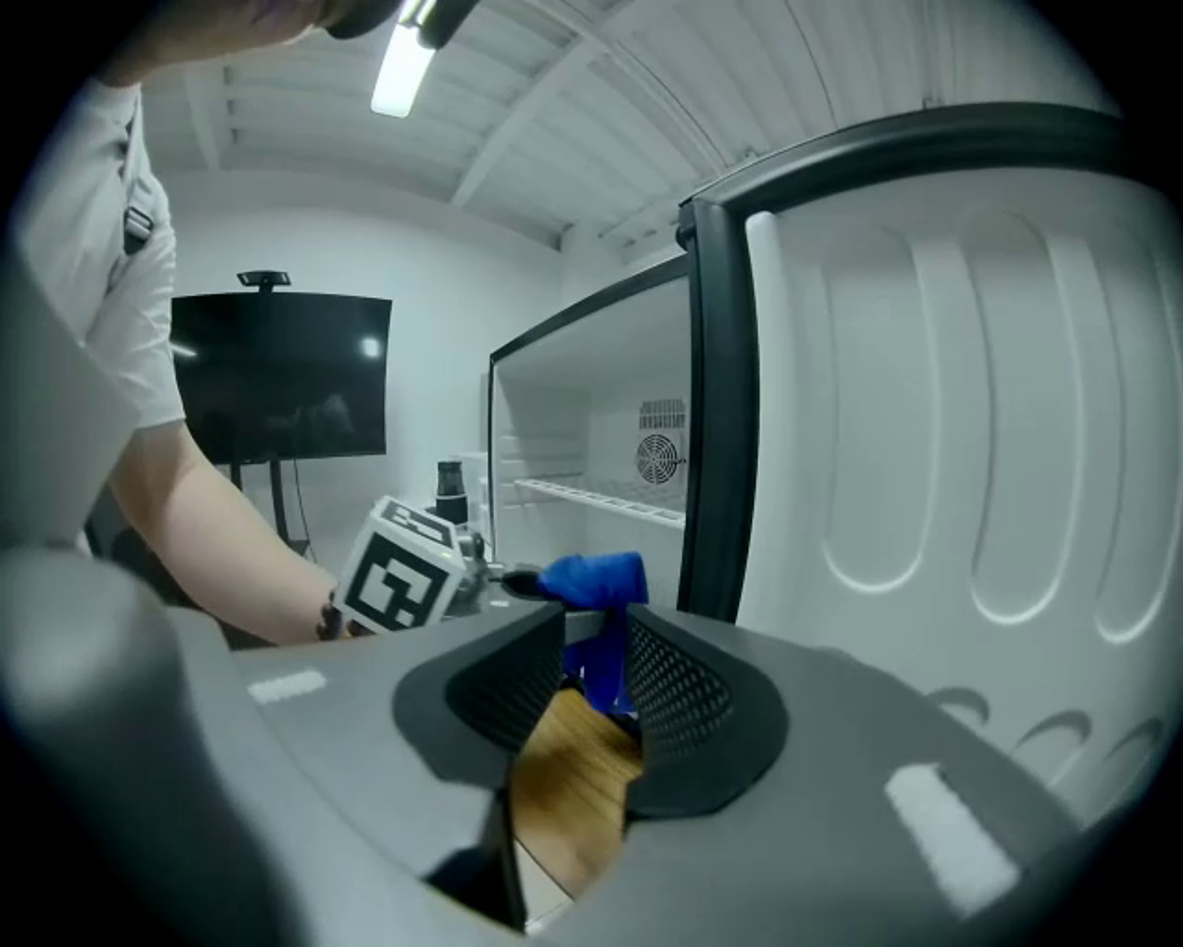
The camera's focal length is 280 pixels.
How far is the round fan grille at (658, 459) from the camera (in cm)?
46.7
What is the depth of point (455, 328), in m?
1.600
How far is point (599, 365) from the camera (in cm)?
41.4
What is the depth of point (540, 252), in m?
1.954
